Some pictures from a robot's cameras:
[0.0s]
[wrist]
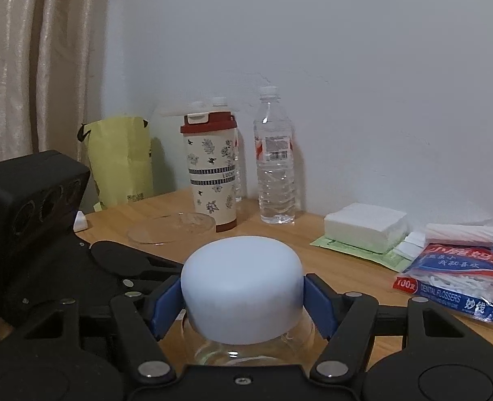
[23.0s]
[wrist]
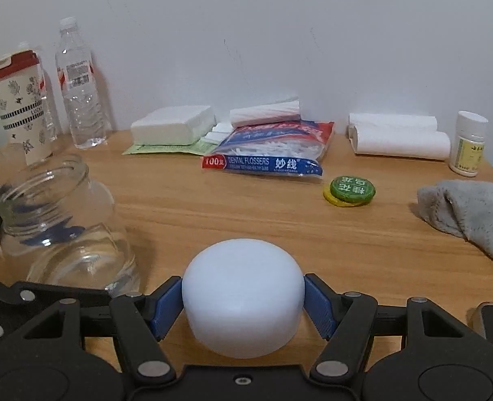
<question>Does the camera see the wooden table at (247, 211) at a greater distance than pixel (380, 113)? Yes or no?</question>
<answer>no</answer>
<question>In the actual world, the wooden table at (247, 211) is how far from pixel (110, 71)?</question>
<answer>38.3 centimeters</answer>
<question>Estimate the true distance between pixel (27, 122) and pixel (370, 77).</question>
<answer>49.1 centimeters</answer>
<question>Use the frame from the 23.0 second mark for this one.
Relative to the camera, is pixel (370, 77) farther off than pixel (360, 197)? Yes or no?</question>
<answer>yes</answer>
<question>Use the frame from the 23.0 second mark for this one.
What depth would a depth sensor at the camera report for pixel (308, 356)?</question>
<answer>13.4 centimeters</answer>
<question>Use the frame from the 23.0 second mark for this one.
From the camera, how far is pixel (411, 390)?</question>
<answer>4.4 centimeters</answer>
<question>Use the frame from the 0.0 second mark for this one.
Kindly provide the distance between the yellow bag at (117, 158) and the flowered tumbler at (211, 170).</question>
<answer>41.0 centimeters</answer>
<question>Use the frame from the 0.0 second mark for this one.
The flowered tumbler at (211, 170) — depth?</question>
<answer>45.6 centimeters</answer>
